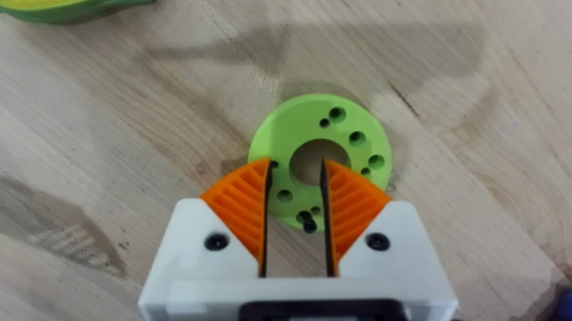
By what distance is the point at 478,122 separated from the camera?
216 millimetres

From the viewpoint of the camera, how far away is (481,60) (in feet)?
0.673

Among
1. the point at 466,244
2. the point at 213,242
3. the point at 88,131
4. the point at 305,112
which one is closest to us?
the point at 213,242

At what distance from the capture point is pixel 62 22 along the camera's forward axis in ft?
0.628

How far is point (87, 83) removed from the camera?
0.664 feet

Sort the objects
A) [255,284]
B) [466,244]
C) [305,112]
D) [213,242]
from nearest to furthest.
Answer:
[255,284]
[213,242]
[305,112]
[466,244]

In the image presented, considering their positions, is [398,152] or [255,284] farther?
[398,152]

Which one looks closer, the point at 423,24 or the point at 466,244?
the point at 423,24

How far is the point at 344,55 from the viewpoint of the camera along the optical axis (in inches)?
7.95

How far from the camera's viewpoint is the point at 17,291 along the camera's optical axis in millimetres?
243

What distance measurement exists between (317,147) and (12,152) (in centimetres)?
19.9

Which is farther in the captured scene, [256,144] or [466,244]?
[466,244]

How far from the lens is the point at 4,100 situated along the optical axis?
204 mm

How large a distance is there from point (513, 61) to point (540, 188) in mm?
93

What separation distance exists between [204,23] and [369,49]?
0.332 ft

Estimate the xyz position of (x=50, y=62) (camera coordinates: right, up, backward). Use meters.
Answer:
(-0.146, 0.057, -0.199)

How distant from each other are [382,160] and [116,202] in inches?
7.05

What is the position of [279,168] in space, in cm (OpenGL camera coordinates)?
(-0.6, -0.8, -19.4)

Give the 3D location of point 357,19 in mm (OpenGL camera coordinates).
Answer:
(41, 82, -196)

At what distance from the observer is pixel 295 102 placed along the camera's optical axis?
0.188 meters

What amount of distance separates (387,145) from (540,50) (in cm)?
11.7

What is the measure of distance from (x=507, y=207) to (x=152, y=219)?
25.2cm

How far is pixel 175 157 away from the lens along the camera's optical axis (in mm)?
217
